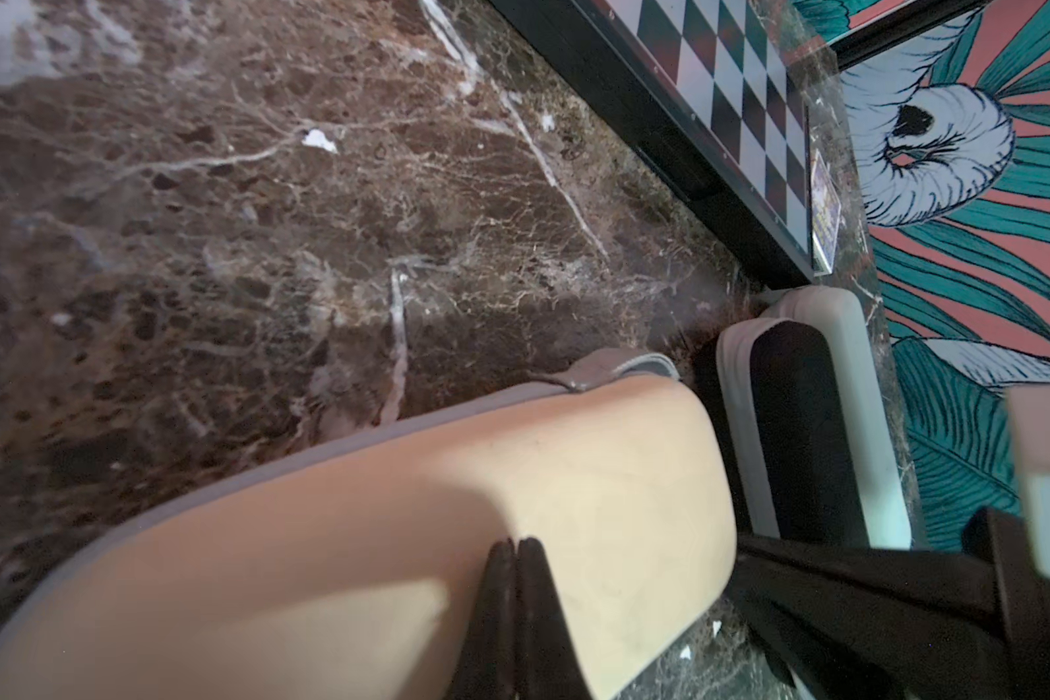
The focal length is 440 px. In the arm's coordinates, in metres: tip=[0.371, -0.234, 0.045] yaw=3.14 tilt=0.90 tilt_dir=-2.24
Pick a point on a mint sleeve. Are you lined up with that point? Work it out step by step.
Mint sleeve: at (857, 404)
Spot straight below the gripper: (414, 518)
Gap right in the picture ≈ 0.258 m
Gap up in the picture ≈ 0.027 m
Picture right, in the arm's axes = (cos(yaw), sin(yaw)) = (cos(3.14), sin(3.14)) = (-1.000, 0.002)
Picture up, in the arm's axes = (-sin(yaw), cos(yaw)) = (-0.002, -1.000)
Move = gap right × picture right + gap up × picture up = 0.258 × (-1.000, 0.002) + 0.027 × (-0.002, -1.000) = (-0.258, -0.026) m
Goal = tip + move = (0.371, -0.234) + (-0.258, -0.026) = (0.113, -0.260) m
Length of the move = √((-0.258)² + (-0.026)²) = 0.259 m
Lined up (within 0.02 m)? 0.259 ≥ 0.02, so no
